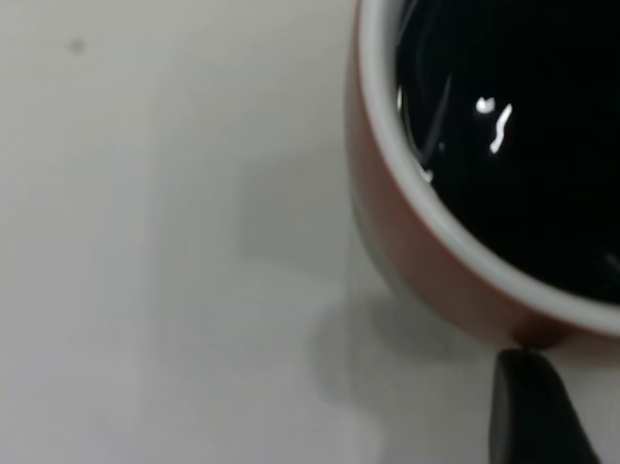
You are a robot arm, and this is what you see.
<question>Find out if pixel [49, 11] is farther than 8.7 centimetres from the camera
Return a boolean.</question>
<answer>True</answer>
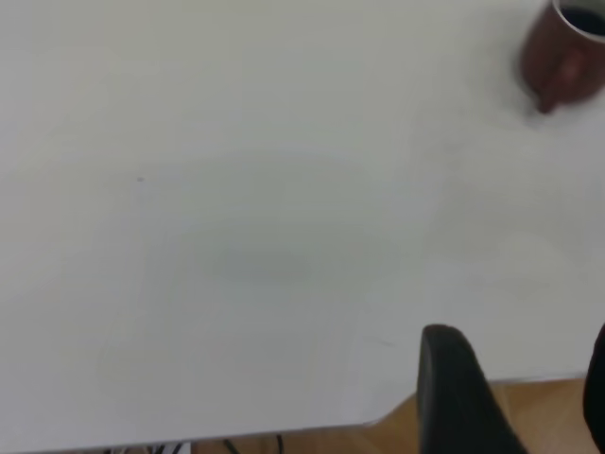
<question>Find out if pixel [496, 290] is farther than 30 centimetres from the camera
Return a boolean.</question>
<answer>True</answer>
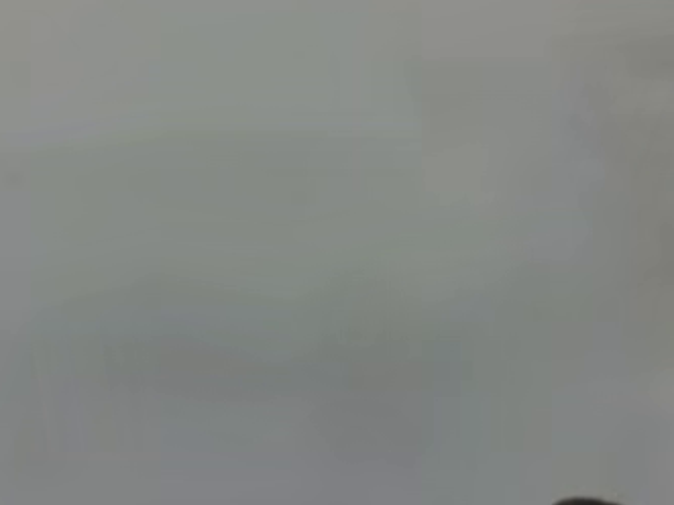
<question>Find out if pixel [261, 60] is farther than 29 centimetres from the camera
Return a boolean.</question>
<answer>True</answer>
